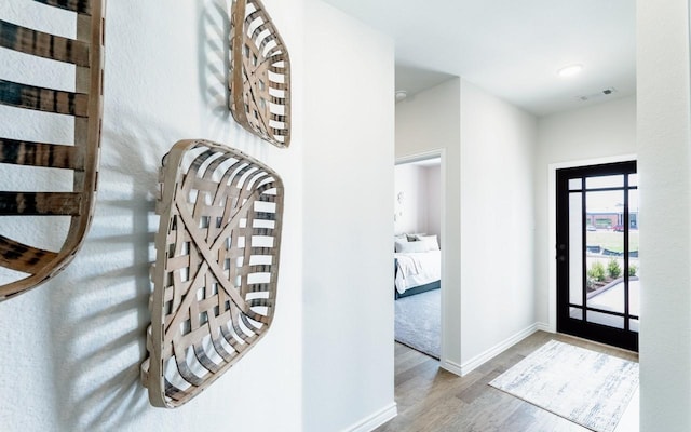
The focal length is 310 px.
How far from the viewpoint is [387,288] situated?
2.15 m

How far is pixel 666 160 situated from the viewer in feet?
2.65

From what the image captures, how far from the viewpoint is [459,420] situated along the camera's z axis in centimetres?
213

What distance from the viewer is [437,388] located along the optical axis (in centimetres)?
253

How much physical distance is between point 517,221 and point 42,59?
3880 millimetres

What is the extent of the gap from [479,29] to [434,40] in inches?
11.6

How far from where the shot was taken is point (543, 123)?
3820 millimetres

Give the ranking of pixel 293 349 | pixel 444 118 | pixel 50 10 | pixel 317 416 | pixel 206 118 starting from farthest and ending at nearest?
1. pixel 444 118
2. pixel 317 416
3. pixel 293 349
4. pixel 206 118
5. pixel 50 10

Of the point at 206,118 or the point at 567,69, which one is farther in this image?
the point at 567,69

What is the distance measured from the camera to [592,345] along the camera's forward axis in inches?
133

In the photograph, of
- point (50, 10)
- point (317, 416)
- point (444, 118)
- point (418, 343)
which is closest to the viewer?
point (50, 10)

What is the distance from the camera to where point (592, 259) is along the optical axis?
349 centimetres

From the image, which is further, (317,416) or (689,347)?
(317,416)

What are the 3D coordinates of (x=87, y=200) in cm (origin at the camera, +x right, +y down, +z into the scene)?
(-35, -2, 43)

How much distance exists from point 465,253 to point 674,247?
6.66 ft

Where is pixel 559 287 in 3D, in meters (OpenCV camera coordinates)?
(2.55, 0.85, 3.73)

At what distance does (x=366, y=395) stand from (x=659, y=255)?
1729 millimetres

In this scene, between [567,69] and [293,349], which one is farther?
[567,69]

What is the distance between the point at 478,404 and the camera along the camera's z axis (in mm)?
2316

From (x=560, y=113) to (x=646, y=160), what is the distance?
11.4 ft

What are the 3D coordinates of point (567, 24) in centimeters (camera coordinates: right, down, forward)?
(143, -124, 203)

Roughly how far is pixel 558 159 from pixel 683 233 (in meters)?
3.42

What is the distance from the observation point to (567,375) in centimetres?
274
